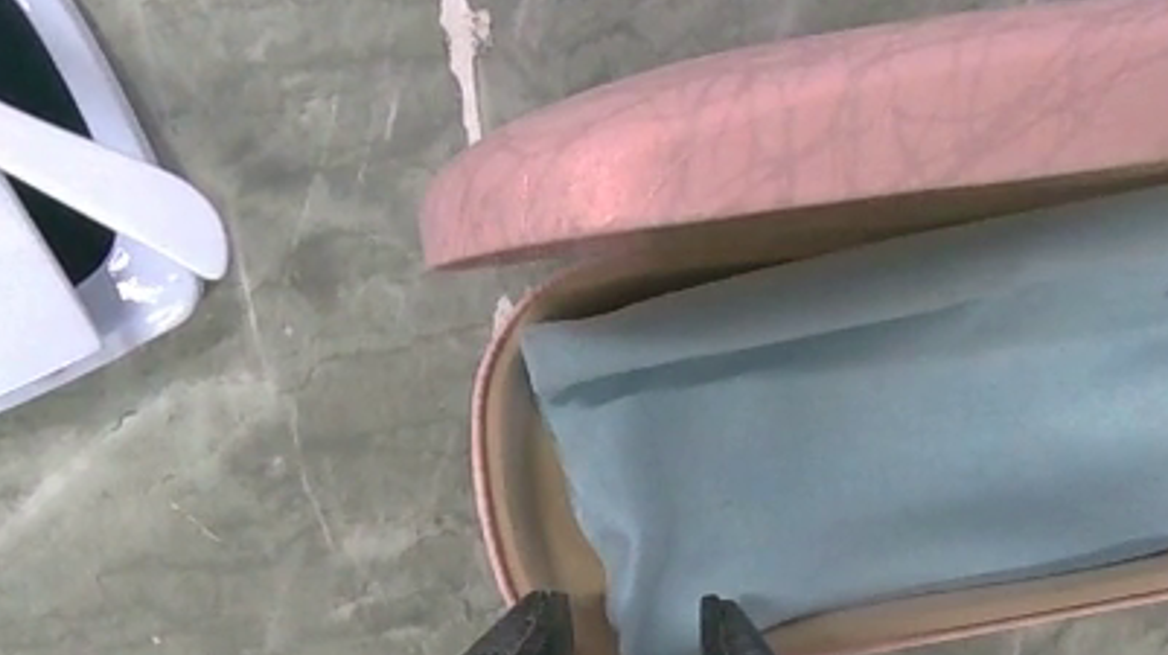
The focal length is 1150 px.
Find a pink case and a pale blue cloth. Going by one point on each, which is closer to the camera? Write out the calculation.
Pink case: at (685, 173), depth ≈ 10.3 cm
Pale blue cloth: at (1099, 382), depth ≈ 17.3 cm
Compare the depths: 10.3 < 17.3
Closer: pink case
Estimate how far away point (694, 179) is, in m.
0.103
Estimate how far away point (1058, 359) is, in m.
0.173
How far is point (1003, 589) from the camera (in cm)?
17.3
